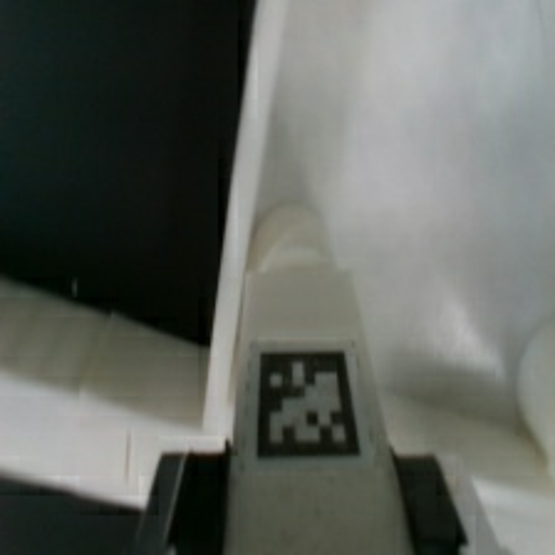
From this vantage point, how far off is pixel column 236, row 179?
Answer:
10.8 centimeters.
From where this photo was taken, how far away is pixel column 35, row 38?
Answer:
12.3 centimeters.
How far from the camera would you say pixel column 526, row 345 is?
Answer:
15.7 centimeters.
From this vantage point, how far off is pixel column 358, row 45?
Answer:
12.7 centimeters.
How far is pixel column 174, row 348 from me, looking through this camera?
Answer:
14.4 centimeters.
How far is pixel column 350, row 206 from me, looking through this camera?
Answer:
13.9 centimeters.
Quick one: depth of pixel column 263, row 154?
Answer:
13.3 centimeters.
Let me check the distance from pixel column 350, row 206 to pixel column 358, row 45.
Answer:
3.1 centimeters.
